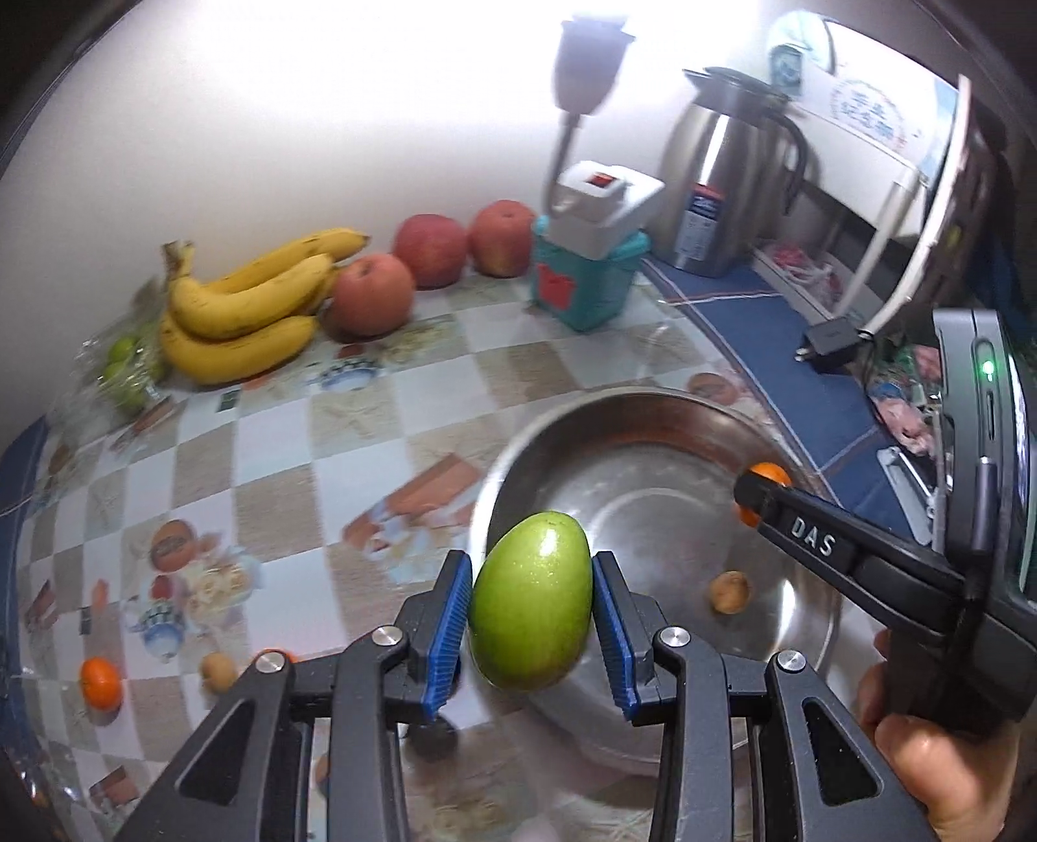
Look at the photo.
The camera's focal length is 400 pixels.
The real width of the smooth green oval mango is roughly 32 mm.
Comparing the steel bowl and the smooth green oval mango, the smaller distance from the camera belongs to the smooth green oval mango.
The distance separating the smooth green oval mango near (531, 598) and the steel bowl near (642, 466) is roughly 184 mm.
